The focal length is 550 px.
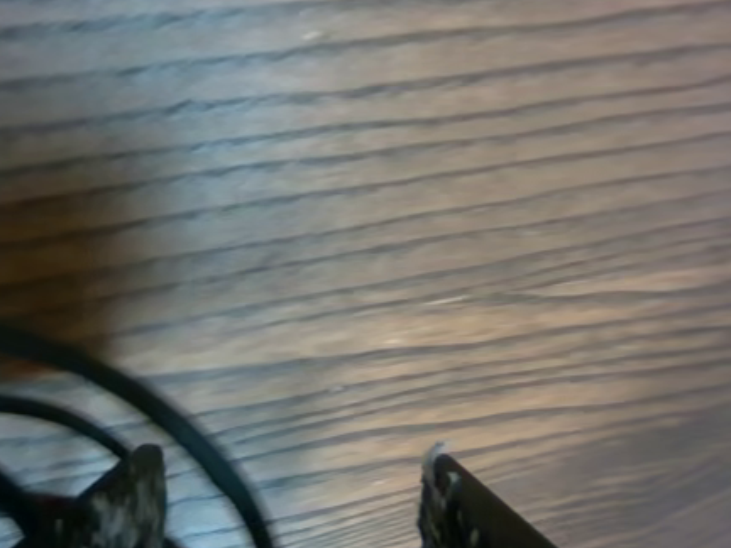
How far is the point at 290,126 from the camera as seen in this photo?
121 millimetres

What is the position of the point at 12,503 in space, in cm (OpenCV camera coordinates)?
(-7.4, 4.8, 10.6)

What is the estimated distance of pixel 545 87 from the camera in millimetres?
151

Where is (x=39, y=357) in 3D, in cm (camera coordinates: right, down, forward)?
(-6.6, 1.7, 10.4)

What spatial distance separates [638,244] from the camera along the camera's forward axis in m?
0.176

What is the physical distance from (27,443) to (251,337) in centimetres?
5.2

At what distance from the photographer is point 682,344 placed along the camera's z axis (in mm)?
194

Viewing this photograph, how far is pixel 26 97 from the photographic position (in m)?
0.097

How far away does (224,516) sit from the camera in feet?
0.422

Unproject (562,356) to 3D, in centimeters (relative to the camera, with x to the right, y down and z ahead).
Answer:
(5.8, 2.4, 17.0)

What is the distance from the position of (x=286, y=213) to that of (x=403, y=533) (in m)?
0.096

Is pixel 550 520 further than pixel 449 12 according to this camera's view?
Yes

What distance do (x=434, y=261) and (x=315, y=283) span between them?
3.3 cm

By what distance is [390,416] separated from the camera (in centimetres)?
14.6

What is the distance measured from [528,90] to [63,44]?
111 millimetres

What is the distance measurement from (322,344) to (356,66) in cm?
6.5

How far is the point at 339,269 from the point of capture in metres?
0.132

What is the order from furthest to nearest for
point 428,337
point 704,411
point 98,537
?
point 704,411 > point 428,337 > point 98,537

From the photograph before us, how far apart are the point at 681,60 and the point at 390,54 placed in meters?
0.096

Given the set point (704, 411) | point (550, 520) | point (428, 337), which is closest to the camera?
point (428, 337)

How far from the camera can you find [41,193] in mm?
100

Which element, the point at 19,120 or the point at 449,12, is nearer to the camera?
the point at 19,120

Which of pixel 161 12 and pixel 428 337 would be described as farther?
pixel 428 337
